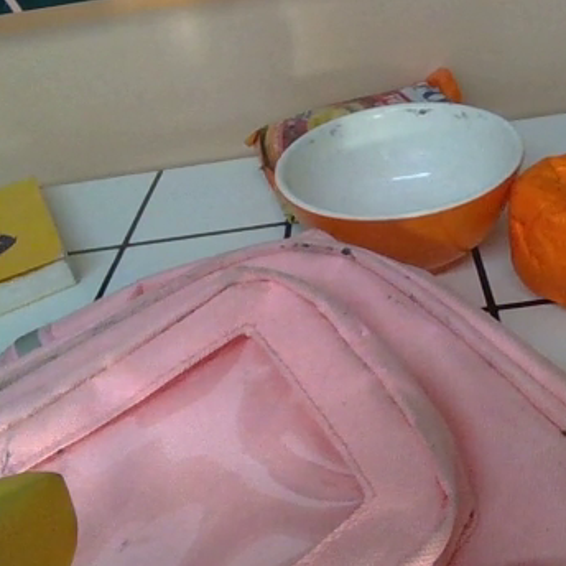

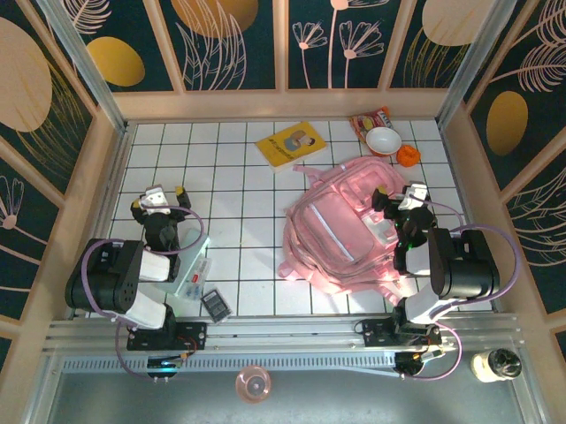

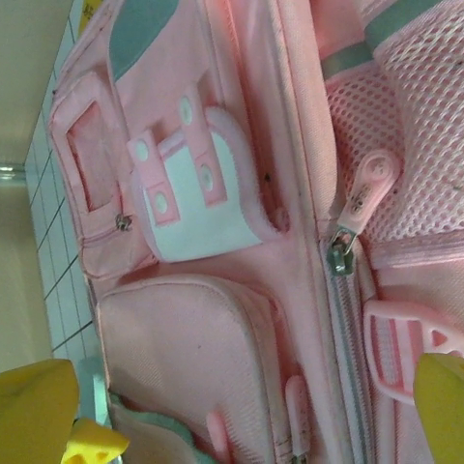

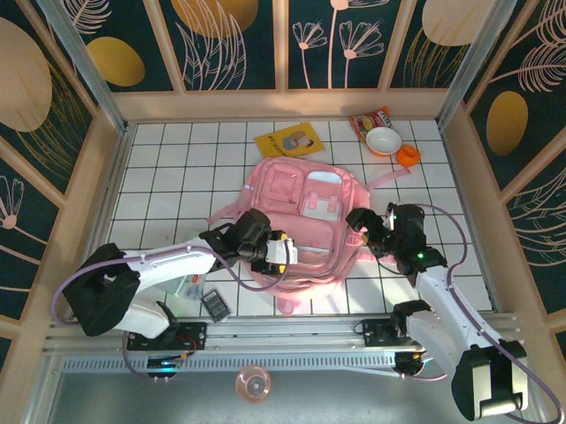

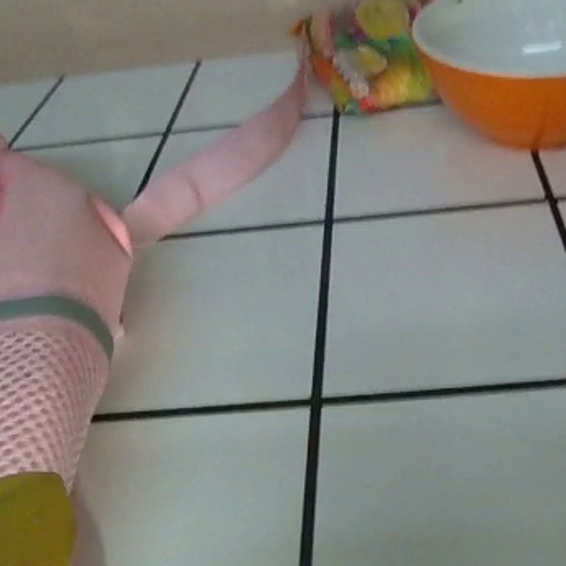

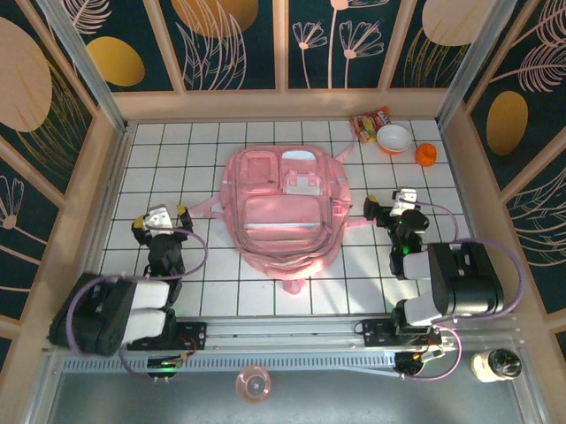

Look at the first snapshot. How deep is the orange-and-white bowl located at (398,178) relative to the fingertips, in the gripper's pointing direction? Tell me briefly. 26.7 cm from the fingertips.
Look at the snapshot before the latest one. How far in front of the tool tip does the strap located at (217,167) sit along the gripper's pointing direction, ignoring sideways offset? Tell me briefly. Roughly 24.0 cm.
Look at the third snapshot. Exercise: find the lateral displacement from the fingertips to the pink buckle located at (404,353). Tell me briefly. Probably 5.6 cm to the right.
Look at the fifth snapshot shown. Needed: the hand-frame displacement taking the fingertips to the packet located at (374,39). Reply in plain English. Approximately 0.3 cm to the left, 2.1 cm up and 32.1 cm forward.
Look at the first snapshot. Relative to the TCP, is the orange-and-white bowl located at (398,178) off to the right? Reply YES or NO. YES.
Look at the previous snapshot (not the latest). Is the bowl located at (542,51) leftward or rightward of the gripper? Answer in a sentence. For the bowl located at (542,51), it's right.
